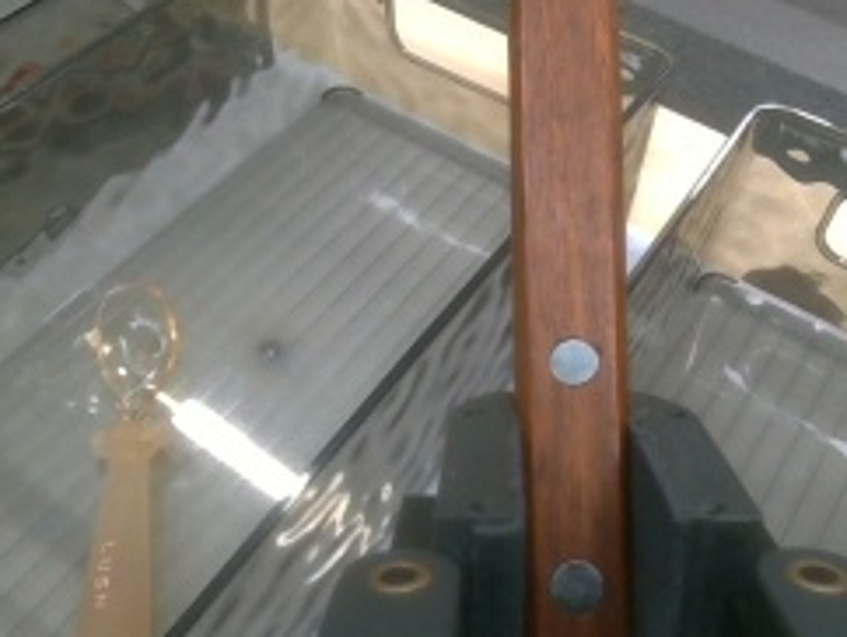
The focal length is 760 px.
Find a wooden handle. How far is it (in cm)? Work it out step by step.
Pixel: (117, 621)
Opposite edges: (91, 547), (147, 550)
Apparent size = sqrt((147 - 91)**2 + (550 - 547)**2) = 56 px
True size ~ 1.6 cm
Depth = focal length * true size / apparent size = 760 * 1.6 / 56 = 21.7 cm
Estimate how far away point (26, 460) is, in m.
0.24
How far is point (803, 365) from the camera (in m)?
0.27
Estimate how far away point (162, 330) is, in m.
0.27
